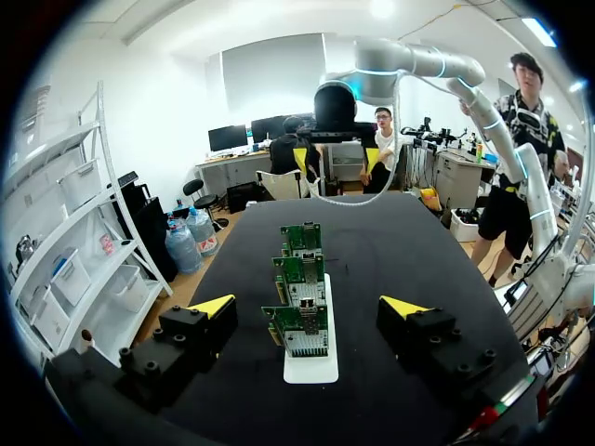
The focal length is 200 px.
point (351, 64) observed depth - 212.2 cm
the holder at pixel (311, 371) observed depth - 23.2 cm
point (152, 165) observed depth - 155.1 cm
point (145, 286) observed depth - 106.0 cm
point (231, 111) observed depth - 257.6 cm
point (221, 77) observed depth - 225.3 cm
